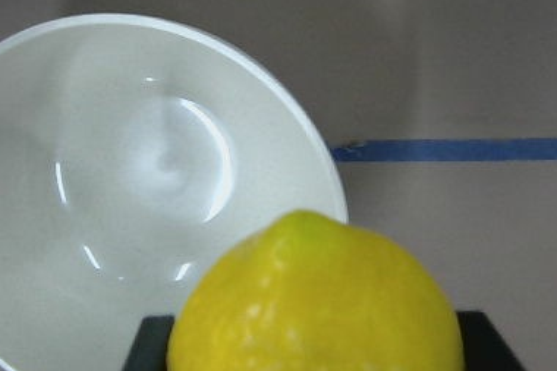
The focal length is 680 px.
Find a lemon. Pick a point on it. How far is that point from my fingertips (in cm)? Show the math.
Where the fingertips would meet: at (312, 351), depth ≈ 16.0 cm
Lemon: at (314, 342), depth ≈ 11.3 cm
Ahead = object depth - fingertip depth = 11.3 - 16.0 = -4.7 cm
Right of the fingertips ≈ -0.3 cm
Down from the fingertips ≈ -1.9 cm
Total distance = sqrt(ahead^2 + right^2 + down^2) = sqrt((-4.7)^2 + (-0.3)^2 + (-1.9)^2) = 5.1 cm
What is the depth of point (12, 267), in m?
0.27
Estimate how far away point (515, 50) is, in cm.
27.3
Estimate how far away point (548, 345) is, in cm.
30.6
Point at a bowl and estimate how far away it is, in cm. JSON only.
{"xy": [109, 148], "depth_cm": 29.7}
